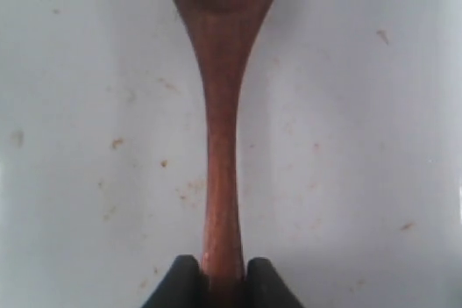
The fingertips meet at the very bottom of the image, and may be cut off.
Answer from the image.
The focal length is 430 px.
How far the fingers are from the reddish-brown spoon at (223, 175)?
Approximately 0.038 metres
